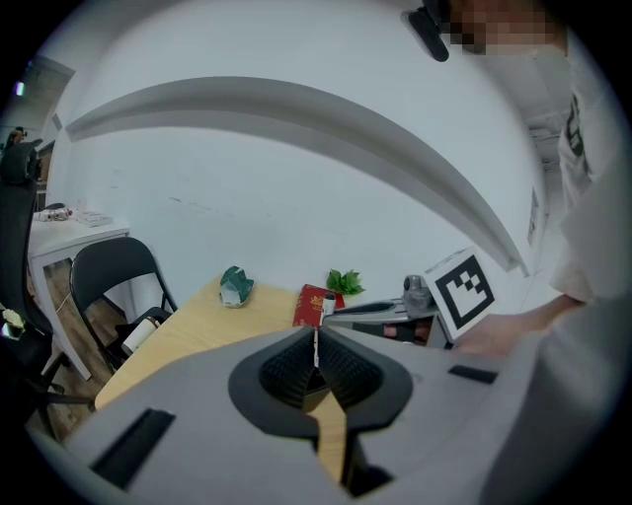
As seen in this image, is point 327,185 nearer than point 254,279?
Yes

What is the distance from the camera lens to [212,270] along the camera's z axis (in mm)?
608

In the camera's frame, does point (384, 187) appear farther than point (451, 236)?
No

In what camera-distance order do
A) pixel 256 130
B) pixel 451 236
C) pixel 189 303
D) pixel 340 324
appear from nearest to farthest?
pixel 340 324
pixel 189 303
pixel 256 130
pixel 451 236

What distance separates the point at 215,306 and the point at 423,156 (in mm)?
964

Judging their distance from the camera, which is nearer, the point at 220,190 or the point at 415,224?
the point at 220,190

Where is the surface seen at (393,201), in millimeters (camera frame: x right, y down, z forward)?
(352, -231, 614)

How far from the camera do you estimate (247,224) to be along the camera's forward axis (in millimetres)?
579

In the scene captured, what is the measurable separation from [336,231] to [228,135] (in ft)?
2.053

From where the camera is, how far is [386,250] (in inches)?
26.24

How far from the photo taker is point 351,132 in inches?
20.47

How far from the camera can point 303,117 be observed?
1.613 feet

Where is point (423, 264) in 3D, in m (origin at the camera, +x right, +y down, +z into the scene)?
(0.584, 0.068, 0.710)

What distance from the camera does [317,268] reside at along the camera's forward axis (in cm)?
65.4

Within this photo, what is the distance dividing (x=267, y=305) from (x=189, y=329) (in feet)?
0.870

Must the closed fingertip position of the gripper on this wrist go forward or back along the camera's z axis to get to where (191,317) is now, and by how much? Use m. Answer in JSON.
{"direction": "forward", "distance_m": 0.212}

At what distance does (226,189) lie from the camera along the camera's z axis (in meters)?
0.537

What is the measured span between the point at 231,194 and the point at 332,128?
50.1 centimetres

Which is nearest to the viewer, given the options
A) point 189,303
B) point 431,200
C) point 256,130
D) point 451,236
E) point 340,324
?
point 340,324

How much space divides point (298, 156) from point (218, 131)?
1.253 feet

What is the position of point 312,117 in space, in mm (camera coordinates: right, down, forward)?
(-14, -556, 490)

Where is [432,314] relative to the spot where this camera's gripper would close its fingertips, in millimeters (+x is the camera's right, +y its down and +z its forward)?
(103, 6, 6)

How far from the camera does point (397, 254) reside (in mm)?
678

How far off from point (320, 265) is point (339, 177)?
0.386 meters

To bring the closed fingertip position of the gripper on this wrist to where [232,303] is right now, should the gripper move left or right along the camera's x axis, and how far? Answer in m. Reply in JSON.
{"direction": "left", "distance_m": 0.266}

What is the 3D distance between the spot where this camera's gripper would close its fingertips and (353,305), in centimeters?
66.7

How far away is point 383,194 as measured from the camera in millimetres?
602
